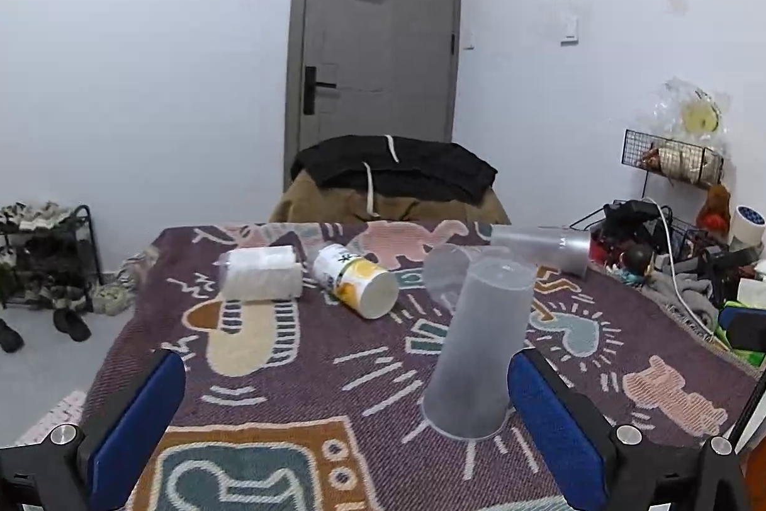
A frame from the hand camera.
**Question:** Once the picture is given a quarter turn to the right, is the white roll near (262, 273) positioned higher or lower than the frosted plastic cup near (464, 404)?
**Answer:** Higher.

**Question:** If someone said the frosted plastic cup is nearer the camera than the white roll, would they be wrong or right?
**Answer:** Right.

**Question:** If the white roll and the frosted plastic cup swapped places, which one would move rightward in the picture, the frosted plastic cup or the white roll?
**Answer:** The white roll.

